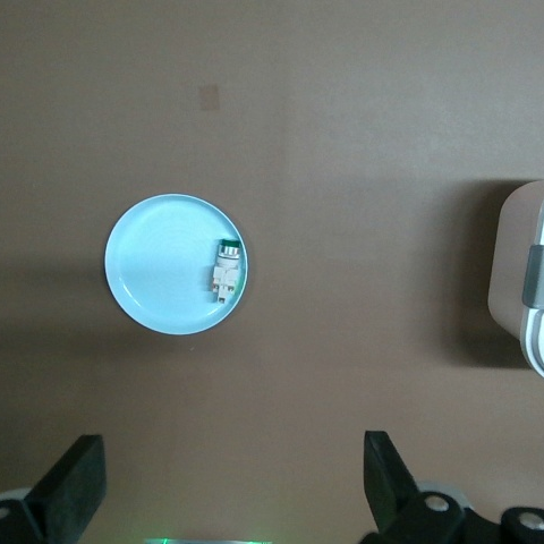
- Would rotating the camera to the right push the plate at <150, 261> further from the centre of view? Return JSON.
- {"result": "yes"}
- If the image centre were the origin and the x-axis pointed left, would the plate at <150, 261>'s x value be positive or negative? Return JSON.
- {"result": "positive"}
